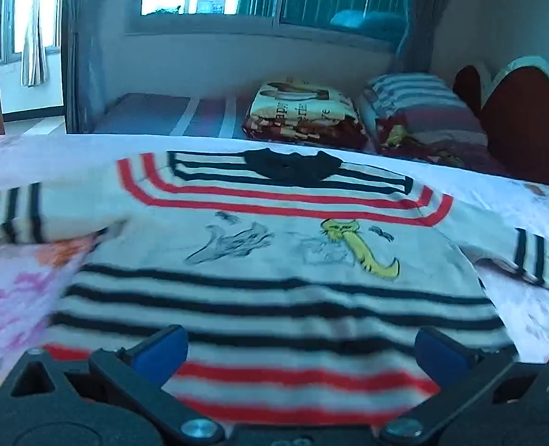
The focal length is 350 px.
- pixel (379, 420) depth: 21.4 centimetres.
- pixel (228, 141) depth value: 62.7 centimetres.
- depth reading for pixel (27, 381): 7.3 centimetres.
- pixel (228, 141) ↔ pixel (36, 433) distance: 60.9 centimetres.
